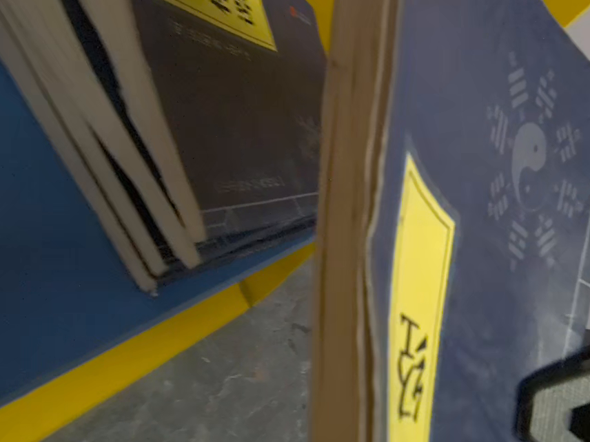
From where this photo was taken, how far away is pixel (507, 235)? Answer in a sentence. The depth of pixel (507, 235) is 12.2 centimetres.
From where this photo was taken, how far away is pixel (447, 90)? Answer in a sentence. The depth of pixel (447, 90) is 9.9 centimetres.
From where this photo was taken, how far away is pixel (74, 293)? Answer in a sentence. The depth of pixel (74, 293) is 19.3 centimetres.
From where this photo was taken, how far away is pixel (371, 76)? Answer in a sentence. The depth of pixel (371, 76) is 6.6 centimetres.
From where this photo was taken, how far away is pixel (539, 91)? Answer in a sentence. The depth of pixel (539, 91) is 13.4 centimetres.
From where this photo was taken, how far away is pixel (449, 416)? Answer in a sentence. The depth of pixel (449, 416) is 9.9 centimetres.
